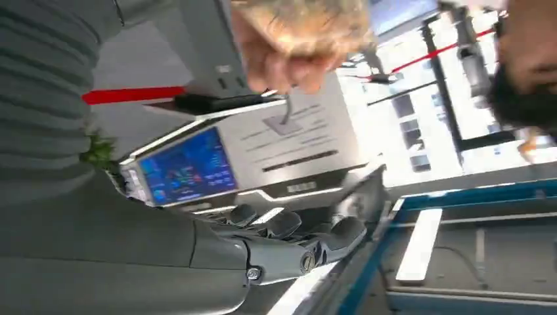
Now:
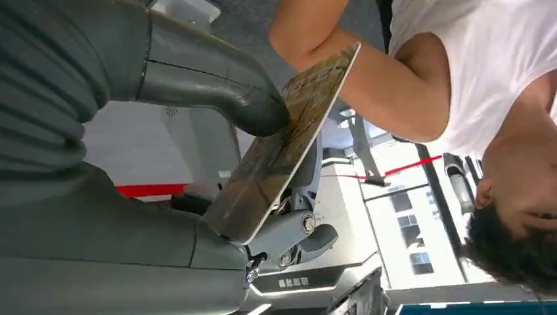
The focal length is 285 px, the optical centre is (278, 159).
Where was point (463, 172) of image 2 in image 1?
[476, 52]
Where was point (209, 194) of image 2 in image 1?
[212, 90]
